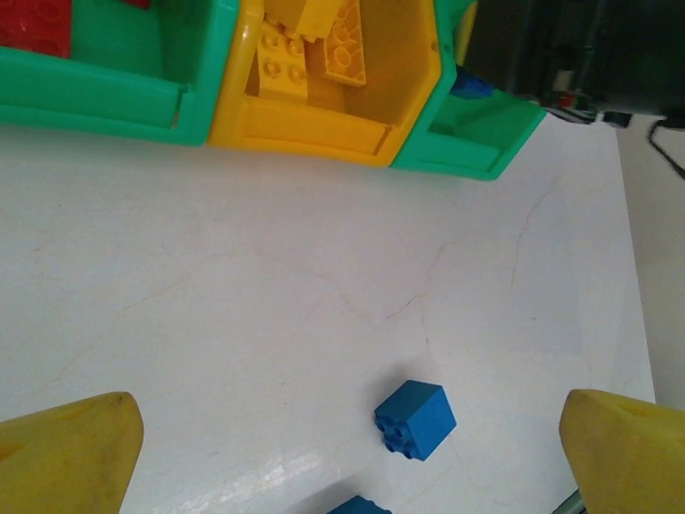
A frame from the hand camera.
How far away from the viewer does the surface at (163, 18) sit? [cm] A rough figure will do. 22 cm or so.
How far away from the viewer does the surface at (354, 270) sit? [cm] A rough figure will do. 29 cm or so.
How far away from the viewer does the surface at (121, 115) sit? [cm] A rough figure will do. 18 cm or so.
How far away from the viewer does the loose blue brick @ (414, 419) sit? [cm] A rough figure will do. 27 cm or so.
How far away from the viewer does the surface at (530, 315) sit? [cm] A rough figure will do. 42 cm or so.
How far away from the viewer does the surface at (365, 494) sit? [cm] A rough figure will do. 28 cm or so.
